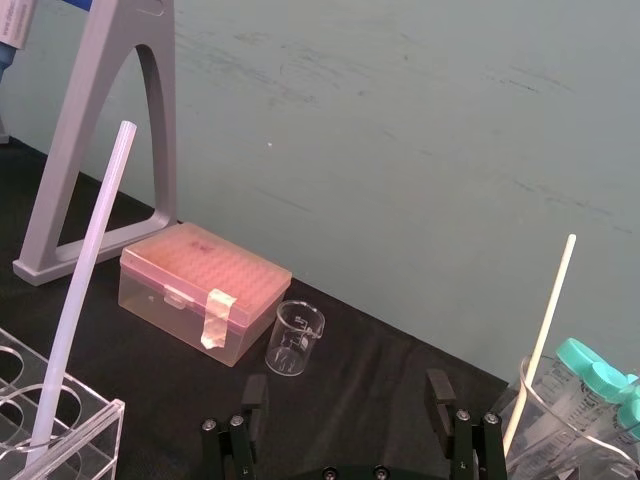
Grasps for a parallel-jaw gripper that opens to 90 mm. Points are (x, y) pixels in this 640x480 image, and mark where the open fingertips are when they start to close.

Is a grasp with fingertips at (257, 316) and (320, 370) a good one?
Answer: No

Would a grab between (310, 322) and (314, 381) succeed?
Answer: Yes

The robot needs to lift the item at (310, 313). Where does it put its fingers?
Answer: [[265, 364], [328, 352]]

